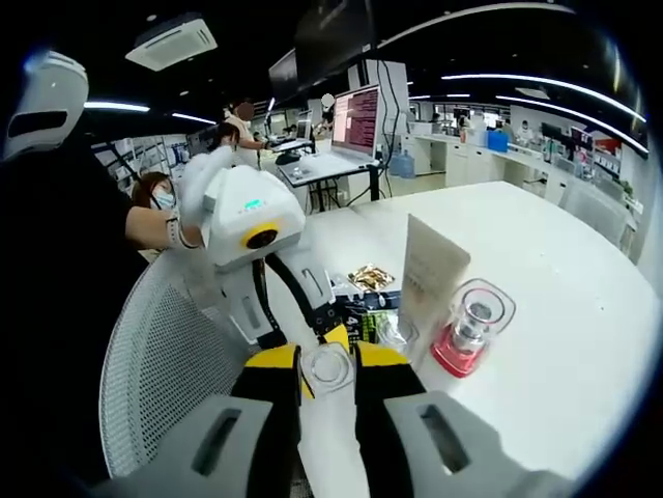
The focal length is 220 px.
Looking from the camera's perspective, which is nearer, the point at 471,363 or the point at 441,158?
the point at 471,363

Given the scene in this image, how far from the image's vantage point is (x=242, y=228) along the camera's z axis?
119 millimetres

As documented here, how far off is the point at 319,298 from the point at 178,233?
6.64 inches

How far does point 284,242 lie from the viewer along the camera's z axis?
0.167 metres

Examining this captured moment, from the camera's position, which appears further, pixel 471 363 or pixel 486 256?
pixel 486 256

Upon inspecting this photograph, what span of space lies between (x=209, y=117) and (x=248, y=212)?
5844 millimetres

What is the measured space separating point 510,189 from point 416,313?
1.000 meters

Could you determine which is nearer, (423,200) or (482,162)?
(423,200)

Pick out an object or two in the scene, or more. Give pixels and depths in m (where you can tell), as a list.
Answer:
- monitor [357,109]: 0.596 m
- white mesh chair [166,353]
- red collar [471,327]: 0.097 m
- white tube [430,270]: 0.130 m
- white table [559,270]

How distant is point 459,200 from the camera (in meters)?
0.632

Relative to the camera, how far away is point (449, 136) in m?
2.843

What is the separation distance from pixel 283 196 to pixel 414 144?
12.432ft

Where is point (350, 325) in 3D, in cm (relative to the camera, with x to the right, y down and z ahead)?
(2.9, 10.6, 28.8)

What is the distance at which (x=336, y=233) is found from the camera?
523 mm

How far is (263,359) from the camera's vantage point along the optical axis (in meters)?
0.088

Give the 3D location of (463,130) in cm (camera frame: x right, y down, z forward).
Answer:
(184.9, -163.2, 226.7)

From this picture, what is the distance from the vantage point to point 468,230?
465 mm

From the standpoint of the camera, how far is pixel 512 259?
345 millimetres
